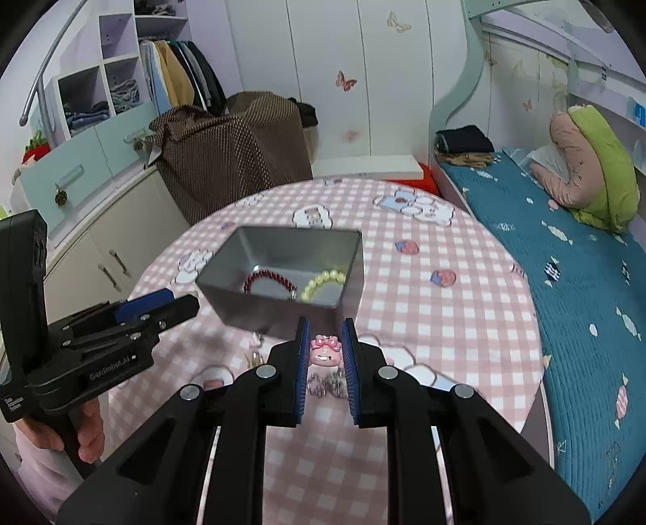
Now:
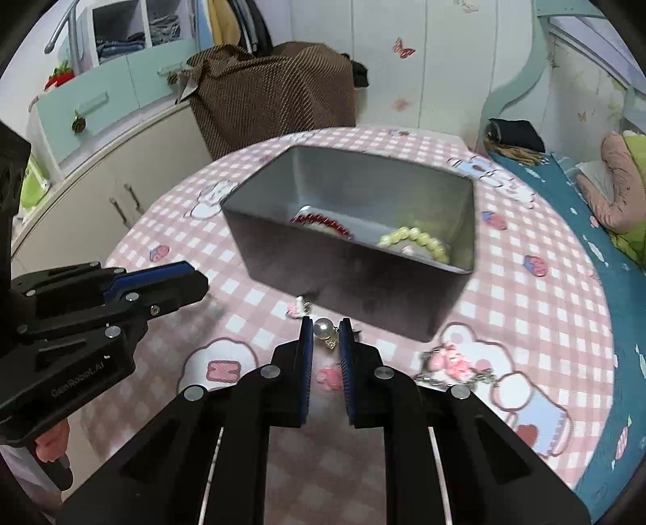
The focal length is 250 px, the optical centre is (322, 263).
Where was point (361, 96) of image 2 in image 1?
[313, 135]
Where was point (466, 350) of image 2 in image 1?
hidden
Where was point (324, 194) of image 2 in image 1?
[267, 256]
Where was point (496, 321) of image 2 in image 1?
[398, 329]
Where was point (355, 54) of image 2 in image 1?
[301, 94]
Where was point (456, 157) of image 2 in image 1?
[381, 194]
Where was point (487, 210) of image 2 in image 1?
[402, 240]
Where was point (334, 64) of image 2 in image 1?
[281, 113]
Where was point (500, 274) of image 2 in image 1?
[405, 292]
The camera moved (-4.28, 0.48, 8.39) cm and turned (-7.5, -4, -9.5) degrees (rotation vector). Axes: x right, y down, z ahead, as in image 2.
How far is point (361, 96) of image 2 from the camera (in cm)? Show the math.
In image 1: (313, 135)
Lens distortion: too large to triangulate
Depth by eye ≈ 120.3 cm
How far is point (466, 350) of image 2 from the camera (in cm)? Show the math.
In image 1: hidden, so can't triangulate
Depth by eye ≈ 13.2 cm
